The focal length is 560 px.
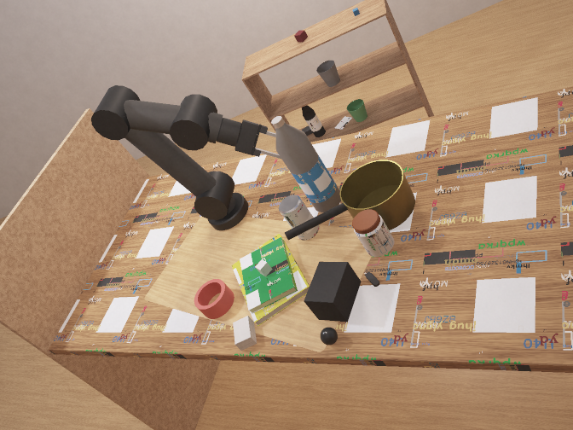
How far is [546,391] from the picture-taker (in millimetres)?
1782

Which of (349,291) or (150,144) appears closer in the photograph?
(349,291)

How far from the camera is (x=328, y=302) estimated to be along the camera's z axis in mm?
1260

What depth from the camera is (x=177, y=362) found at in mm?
2285

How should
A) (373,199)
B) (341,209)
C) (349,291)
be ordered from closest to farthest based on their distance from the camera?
(349,291) < (341,209) < (373,199)

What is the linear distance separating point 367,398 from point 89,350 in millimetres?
990

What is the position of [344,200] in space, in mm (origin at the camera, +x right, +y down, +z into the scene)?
(149, -36, 1466)

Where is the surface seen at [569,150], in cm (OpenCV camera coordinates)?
(65.3, -14.9, 132.9)

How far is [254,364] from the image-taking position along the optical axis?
240.6 centimetres

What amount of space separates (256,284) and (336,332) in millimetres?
295

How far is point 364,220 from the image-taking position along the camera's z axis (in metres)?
1.343

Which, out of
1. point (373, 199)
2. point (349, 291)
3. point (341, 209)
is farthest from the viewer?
point (373, 199)

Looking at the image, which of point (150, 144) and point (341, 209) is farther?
point (150, 144)

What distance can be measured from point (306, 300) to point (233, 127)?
0.516 m

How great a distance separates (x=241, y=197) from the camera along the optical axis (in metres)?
1.779

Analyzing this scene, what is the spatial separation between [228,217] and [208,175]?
146 millimetres

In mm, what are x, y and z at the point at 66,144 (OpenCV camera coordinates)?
(-768, -245, 1945)

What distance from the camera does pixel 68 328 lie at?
1823mm

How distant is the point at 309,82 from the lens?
275.6cm

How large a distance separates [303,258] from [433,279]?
1.218ft

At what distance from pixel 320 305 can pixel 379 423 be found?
0.889m

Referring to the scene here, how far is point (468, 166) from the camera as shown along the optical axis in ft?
4.748
